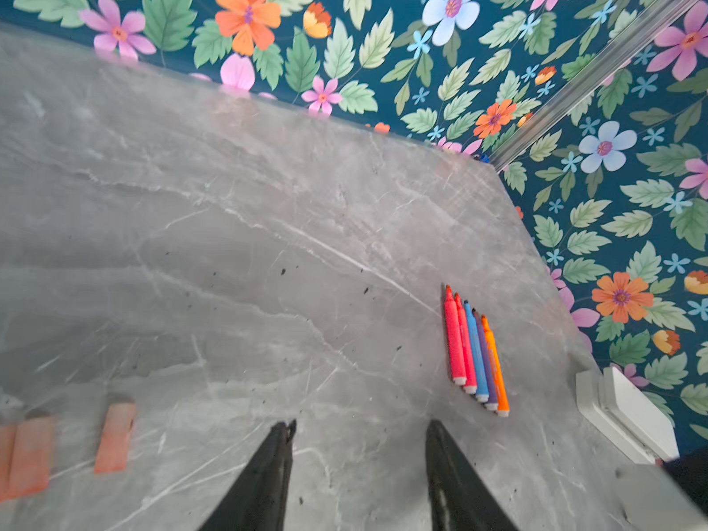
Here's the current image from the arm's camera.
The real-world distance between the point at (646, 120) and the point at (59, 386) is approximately 83.2 cm.
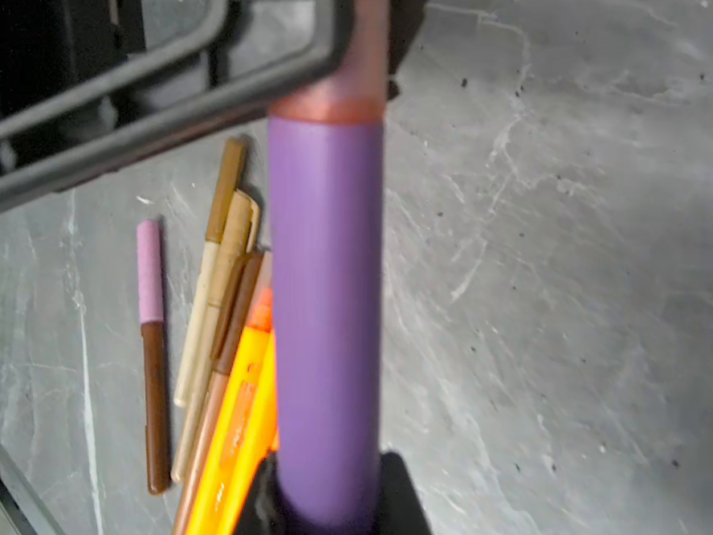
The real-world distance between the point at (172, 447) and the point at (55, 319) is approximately 13.8 cm.
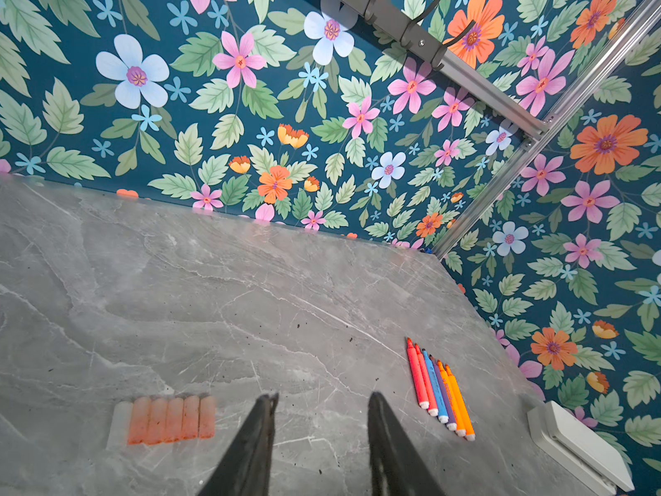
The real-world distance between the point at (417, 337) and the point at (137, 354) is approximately 47.5 cm.
